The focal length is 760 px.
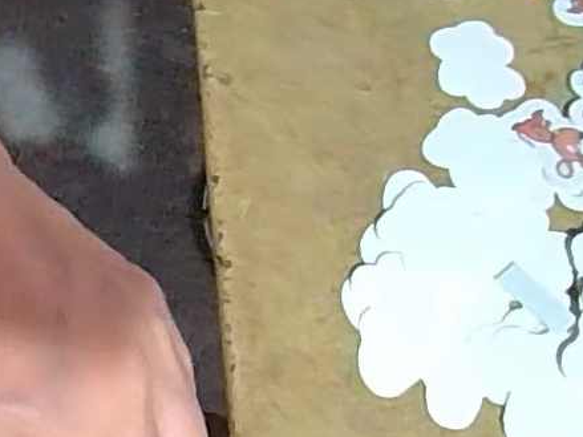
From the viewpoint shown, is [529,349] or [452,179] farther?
[452,179]

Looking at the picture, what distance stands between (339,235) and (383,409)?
0.213ft

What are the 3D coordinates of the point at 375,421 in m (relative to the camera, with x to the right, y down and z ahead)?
(0.027, 0.067, 0.252)

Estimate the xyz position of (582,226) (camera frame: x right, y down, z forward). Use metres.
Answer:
(0.106, 0.003, 0.293)

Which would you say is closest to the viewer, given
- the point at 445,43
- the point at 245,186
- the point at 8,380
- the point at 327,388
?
the point at 8,380

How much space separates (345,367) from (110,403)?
11.7 cm

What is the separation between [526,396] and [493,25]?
0.157 metres

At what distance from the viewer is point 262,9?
32.1 cm

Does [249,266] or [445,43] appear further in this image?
[445,43]

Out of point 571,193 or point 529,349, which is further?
point 571,193

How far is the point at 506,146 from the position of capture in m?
0.305

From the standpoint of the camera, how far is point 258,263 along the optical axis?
272mm

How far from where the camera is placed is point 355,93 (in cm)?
30.9

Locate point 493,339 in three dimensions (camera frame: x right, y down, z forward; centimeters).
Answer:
(6.9, 4.2, 27.0)

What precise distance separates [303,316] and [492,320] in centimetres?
6.6

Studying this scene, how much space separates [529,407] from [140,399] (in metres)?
0.148

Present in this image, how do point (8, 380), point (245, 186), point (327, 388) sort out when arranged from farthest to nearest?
1. point (245, 186)
2. point (327, 388)
3. point (8, 380)

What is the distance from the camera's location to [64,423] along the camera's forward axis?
0.489 feet

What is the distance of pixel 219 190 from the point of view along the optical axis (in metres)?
0.282

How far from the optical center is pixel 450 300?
27.4 centimetres

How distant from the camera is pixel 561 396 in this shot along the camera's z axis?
26.2 centimetres

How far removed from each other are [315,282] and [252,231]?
1.15 inches

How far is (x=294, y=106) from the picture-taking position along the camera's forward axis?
303 millimetres
